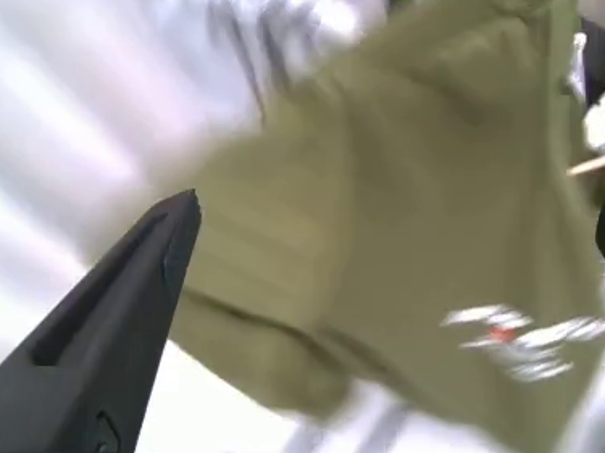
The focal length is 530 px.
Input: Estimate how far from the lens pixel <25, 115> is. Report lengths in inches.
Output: 41.7
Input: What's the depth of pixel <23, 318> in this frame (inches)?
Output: 48.2
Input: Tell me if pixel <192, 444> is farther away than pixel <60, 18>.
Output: yes
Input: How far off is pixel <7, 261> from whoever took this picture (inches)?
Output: 45.2
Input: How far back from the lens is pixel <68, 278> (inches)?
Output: 49.5
